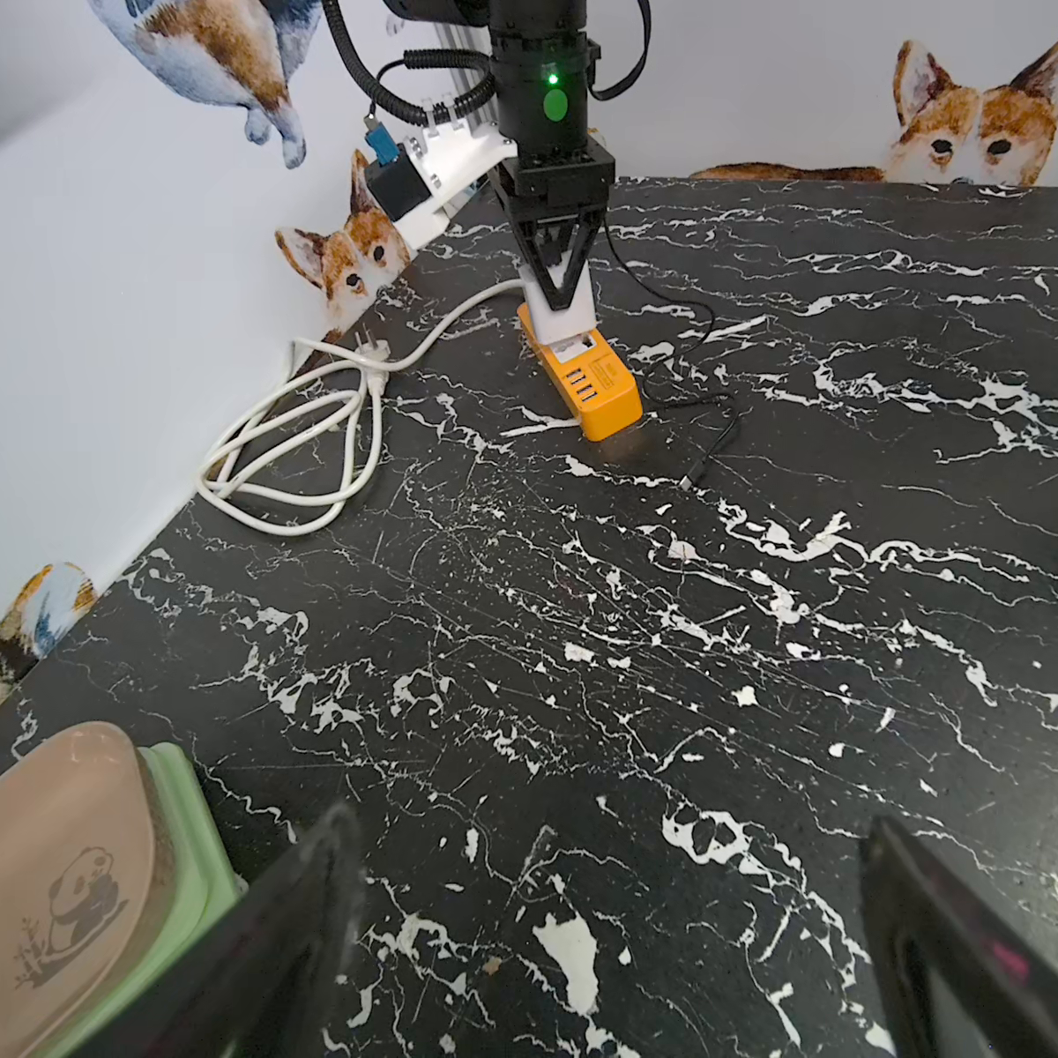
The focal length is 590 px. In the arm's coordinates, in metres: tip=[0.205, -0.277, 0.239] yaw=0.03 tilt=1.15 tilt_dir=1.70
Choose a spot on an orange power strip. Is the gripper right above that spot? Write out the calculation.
Orange power strip: at (584, 365)
Where the gripper would land: (717, 962)
Error right in the picture ≈ -0.059 m
Error up in the picture ≈ 0.358 m
Picture right, in the arm's axes = (cos(yaw), sin(yaw)) = (cos(0.03), sin(0.03)) = (1.000, 0.030)
Picture up, in the arm's axes = (-sin(yaw), cos(yaw)) = (-0.030, 1.000)
Move = error right · picture right + error up · picture up = -0.059 · (1.000, 0.030) + 0.358 · (-0.030, 1.000) = (-0.070, 0.356) m
Target = tip + move = (0.205, -0.277) + (-0.070, 0.356) = (0.135, 0.079) m
Length of the move = √((-0.070)² + 0.356²) = 0.363 m
Lined up (within 0.02 m)? 0.363 ≥ 0.02, so no
